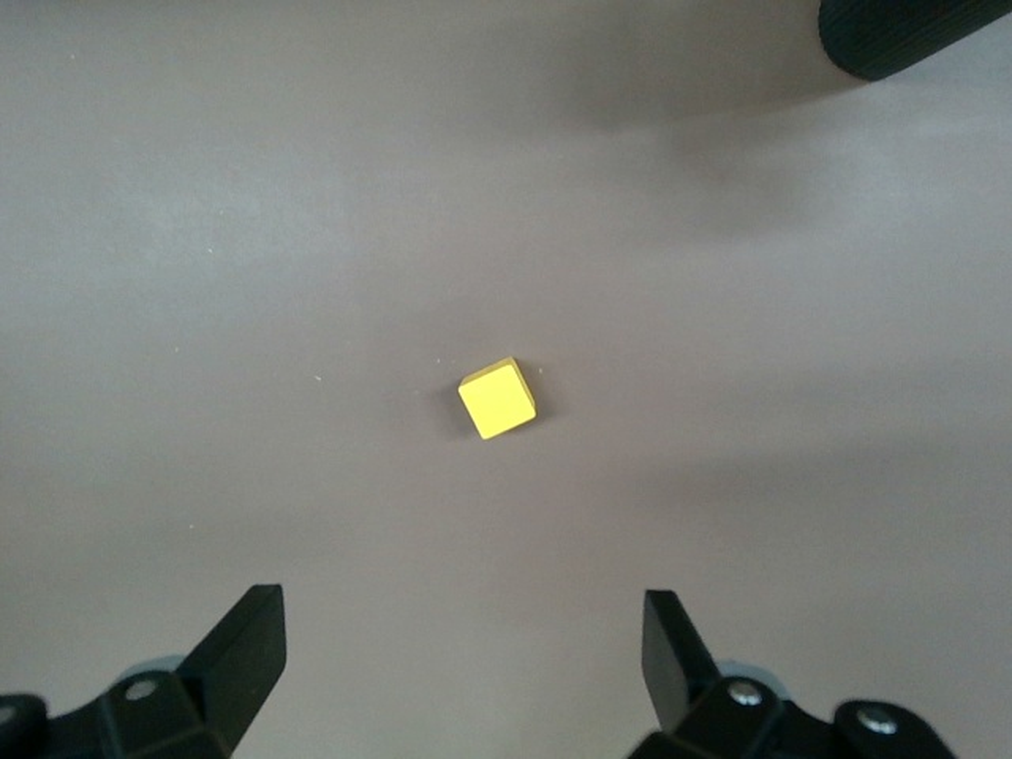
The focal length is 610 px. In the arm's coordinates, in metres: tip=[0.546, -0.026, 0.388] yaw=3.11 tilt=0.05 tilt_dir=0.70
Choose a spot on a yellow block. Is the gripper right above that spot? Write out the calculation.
Yellow block: pixel (497, 396)
Going straight down, the gripper lands at: (506, 394)
Error right in the image: about -0.008 m
Error up in the image: about -0.002 m
Image right, in the arm's axes = (cos(yaw), sin(yaw)) = (cos(3.11), sin(3.11)) = (-1.000, 0.032)
Image up, in the arm's axes = (-sin(yaw), cos(yaw)) = (-0.032, -1.000)
Move = error right * image right + error up * image up = -0.008 * (-1.000, 0.032) + (-0.002) * (-0.032, -1.000) = (0.008, 0.002) m
Goal = tip + move = (0.546, -0.026) + (0.008, 0.002) = (0.554, -0.024) m
Length of the move = sqrt(0.008^2 + 0.002^2) = 0.008 m
Lined up (within 0.02 m)? 0.008 < 0.02, so yes
